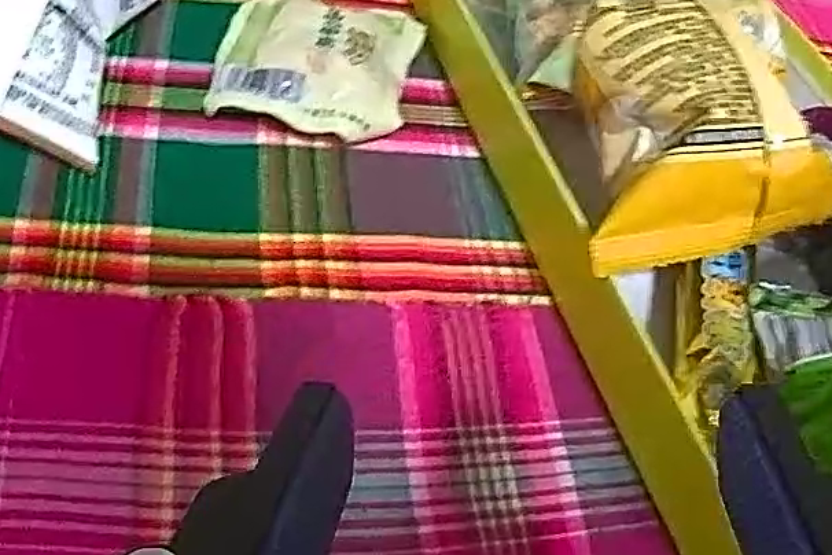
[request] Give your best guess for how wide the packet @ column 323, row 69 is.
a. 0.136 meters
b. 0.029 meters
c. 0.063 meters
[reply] c
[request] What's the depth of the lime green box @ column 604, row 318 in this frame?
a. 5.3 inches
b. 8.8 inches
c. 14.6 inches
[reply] b
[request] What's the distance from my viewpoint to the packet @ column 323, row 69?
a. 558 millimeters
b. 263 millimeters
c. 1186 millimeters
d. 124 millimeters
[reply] b
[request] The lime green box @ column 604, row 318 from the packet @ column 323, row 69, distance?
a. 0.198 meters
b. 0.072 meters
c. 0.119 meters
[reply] c
